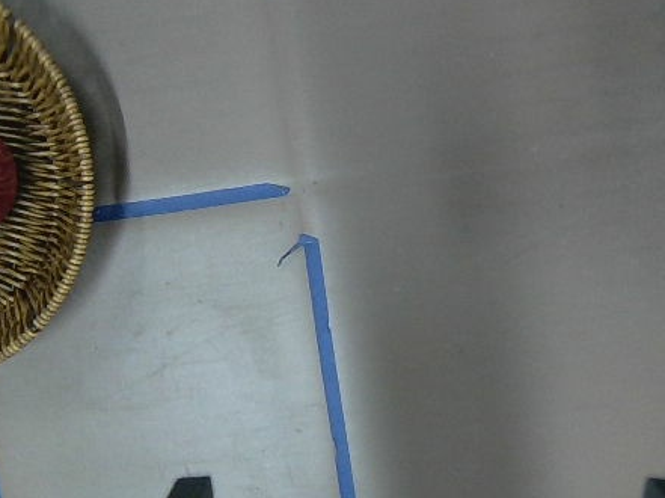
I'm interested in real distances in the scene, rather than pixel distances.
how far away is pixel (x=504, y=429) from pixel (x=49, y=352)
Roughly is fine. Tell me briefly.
Just about 30cm.
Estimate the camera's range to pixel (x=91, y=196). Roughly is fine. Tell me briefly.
Roughly 42cm.
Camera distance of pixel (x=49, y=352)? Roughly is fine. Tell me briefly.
Maybe 47cm.
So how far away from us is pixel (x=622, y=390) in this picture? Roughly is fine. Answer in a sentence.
The depth is 45cm.
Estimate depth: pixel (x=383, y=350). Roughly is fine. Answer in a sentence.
The depth is 46cm.
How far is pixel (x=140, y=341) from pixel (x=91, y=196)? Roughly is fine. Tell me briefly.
Estimated: 10cm.
